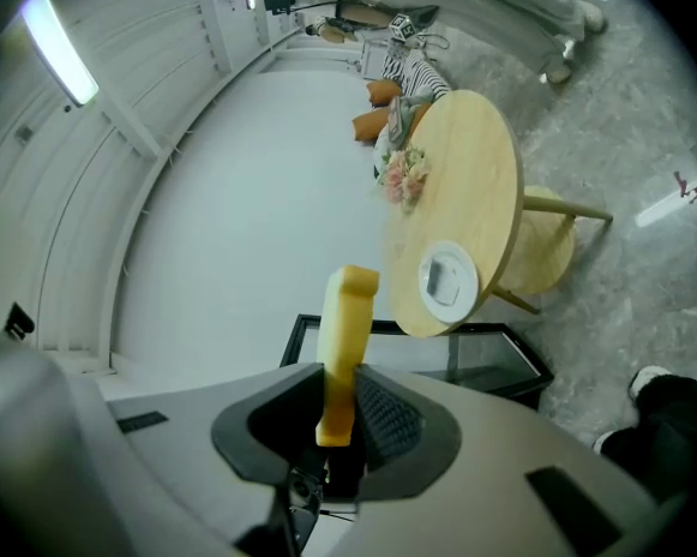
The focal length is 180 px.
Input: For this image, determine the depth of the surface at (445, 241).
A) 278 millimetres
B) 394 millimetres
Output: A) 278 millimetres
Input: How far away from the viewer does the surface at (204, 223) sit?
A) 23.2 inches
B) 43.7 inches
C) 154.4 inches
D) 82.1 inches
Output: B) 43.7 inches
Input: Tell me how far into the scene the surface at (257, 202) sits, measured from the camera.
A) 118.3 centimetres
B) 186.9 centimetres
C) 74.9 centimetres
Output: A) 118.3 centimetres
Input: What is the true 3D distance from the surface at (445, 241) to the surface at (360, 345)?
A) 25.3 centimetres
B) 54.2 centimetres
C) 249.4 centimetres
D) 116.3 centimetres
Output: A) 25.3 centimetres
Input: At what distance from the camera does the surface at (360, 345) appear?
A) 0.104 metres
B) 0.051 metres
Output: A) 0.104 metres
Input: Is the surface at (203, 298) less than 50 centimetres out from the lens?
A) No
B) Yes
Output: A) No
